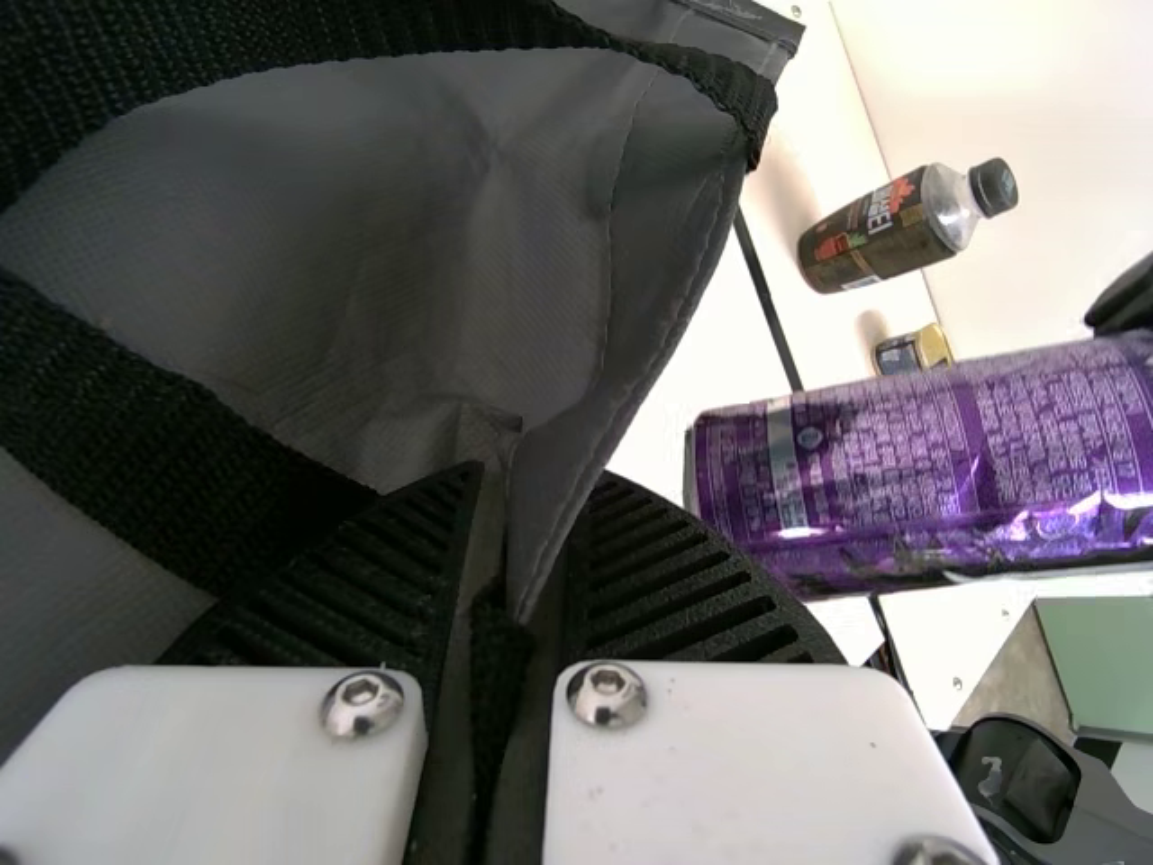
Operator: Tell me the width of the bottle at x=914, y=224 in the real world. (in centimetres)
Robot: Best guess: 7 cm.
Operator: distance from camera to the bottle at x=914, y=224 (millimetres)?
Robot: The camera is 538 mm from the bottle at x=914, y=224.
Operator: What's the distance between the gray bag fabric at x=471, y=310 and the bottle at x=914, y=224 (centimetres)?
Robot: I'd say 48 cm.
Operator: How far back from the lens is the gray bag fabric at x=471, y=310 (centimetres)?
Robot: Estimated at 17 cm.
